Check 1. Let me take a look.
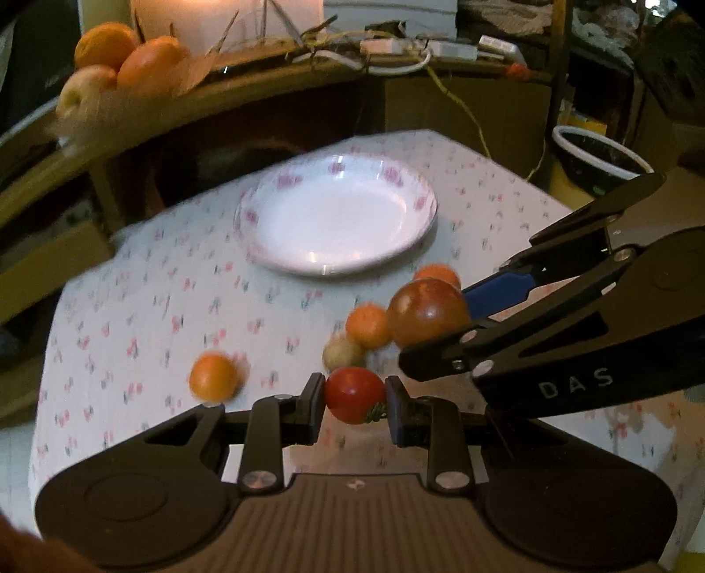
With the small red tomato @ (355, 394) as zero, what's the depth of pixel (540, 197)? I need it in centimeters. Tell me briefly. Estimated 18.4 centimetres.
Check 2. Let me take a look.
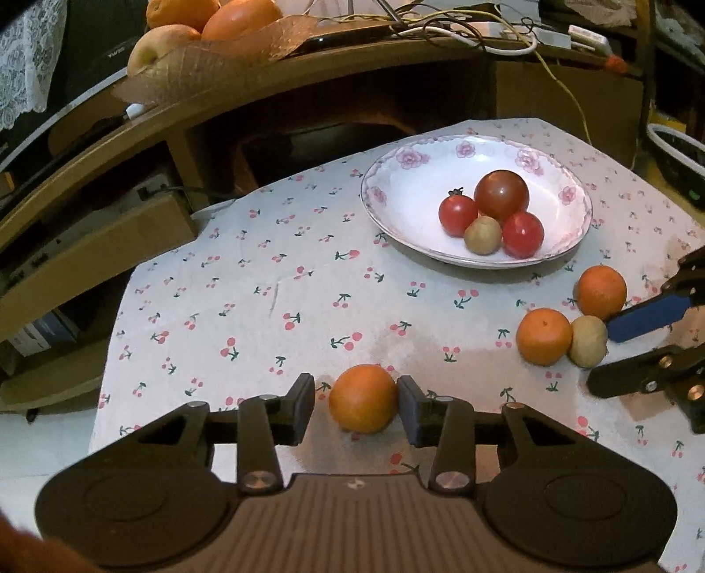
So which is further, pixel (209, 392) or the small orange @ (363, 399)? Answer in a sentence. Pixel (209, 392) lies farther out.
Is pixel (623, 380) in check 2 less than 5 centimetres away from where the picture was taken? No
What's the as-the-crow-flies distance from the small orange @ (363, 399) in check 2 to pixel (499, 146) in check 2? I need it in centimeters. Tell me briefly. 26.4 centimetres
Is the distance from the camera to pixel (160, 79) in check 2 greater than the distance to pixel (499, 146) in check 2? No
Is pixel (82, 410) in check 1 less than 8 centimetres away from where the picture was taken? No
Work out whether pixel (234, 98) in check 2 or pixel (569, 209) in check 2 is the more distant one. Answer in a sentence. Pixel (234, 98) in check 2, it's more distant.
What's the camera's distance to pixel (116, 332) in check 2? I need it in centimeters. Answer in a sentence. The camera is 22.9 centimetres from pixel (116, 332) in check 2.
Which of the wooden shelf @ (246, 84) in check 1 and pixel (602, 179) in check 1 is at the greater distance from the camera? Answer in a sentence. Pixel (602, 179) in check 1 is deeper.
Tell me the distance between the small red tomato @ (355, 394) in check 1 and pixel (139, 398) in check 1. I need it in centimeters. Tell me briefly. approx 16.4 centimetres
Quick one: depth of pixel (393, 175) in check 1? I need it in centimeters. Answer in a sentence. It's 31.5 centimetres away.
